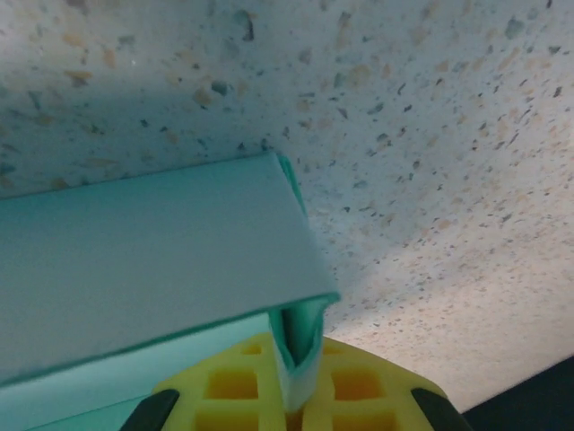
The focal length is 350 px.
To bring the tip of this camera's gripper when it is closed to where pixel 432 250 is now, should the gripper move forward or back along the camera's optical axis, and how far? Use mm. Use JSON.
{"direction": "forward", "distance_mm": 28}

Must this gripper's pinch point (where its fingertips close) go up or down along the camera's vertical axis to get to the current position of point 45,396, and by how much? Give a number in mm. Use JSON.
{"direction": "down", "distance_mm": 23}

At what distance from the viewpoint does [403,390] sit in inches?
2.43

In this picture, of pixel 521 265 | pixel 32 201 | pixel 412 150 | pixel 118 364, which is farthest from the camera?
pixel 521 265

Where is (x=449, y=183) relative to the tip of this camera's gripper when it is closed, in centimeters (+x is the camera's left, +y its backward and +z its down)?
(-4.3, -0.4, -4.4)

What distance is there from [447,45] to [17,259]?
8.1cm

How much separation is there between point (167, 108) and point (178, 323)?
36mm

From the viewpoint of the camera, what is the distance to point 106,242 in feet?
0.173

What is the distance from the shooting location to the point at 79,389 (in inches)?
4.58

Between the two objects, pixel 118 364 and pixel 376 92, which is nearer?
pixel 376 92

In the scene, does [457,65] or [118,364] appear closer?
[457,65]

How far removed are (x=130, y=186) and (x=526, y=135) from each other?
9.8 cm

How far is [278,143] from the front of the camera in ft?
0.232

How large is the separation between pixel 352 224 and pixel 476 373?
29.2 centimetres

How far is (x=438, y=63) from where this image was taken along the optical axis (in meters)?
0.068

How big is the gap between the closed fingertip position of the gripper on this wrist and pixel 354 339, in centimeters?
7.6

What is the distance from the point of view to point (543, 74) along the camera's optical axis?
78 millimetres

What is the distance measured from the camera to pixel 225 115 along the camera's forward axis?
63mm

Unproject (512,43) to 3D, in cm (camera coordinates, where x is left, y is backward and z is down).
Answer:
(-4.5, -7.0, -3.5)

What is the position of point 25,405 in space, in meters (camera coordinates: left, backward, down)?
(0.087, -0.115, 0.062)

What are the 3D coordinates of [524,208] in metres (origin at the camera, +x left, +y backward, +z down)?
(-0.081, -0.120, -0.004)

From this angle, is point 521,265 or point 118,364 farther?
point 521,265

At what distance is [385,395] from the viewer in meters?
0.061

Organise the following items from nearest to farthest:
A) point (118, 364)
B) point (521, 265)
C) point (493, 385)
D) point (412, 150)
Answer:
point (412, 150) < point (118, 364) < point (521, 265) < point (493, 385)

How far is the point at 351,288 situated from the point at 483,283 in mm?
76

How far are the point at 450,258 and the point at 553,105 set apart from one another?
0.200 ft

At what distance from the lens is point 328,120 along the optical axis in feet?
0.231
